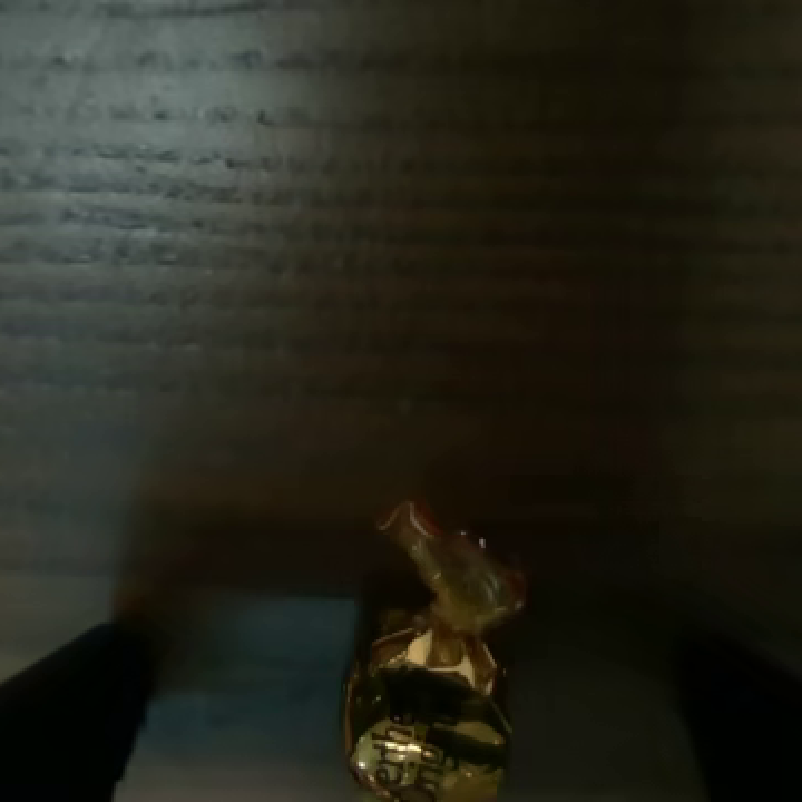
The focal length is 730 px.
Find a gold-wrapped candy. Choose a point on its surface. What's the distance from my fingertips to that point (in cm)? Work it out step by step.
Where the fingertips would meet: pixel (423, 632), depth ~ 9.9 cm
Gold-wrapped candy: pixel (428, 725), depth ~ 8.1 cm
Forward = object depth - fingertip depth = 8.1 - 9.9 = -1.8 cm
Right of the fingertips ~ 0.0 cm
Down from the fingertips ~ 0.5 cm
Distance = sqrt(forward**2 + right**2 + down**2) = sqrt((-1.8)**2 + 0.0**2 + 0.5**2) = 1.9 cm
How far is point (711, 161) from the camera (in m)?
0.075
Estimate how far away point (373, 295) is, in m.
0.079
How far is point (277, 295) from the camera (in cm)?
7.9
